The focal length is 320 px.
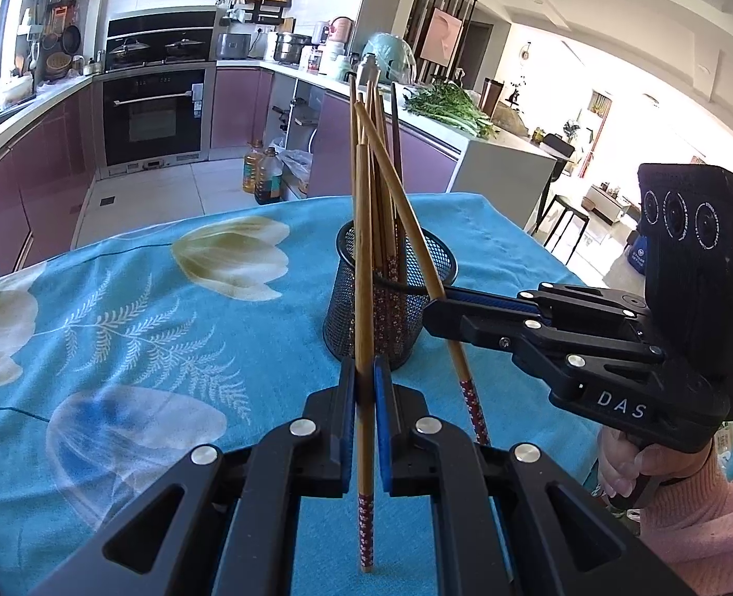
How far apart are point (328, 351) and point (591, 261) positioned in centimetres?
367.9

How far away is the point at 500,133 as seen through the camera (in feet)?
3.323

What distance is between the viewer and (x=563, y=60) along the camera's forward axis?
3.449 m

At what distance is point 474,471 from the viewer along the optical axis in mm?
63

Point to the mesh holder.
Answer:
(389, 305)

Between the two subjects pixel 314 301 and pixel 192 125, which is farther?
pixel 192 125

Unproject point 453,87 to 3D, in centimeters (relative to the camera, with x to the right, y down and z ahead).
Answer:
(27.9, -66.1, 83.1)

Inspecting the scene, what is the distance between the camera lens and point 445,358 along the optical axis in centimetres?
29.0

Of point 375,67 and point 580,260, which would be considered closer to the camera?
point 375,67

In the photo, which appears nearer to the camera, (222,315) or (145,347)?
(145,347)

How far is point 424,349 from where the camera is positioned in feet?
0.958

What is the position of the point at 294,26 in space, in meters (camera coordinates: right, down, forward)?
(-0.581, -2.182, 1.854)

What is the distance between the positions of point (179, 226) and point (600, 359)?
0.378 m

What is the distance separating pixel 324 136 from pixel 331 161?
13.3cm

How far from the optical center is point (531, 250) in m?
0.502

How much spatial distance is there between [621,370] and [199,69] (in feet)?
8.055

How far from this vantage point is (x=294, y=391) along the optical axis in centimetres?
23.1

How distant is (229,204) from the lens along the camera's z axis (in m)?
1.723
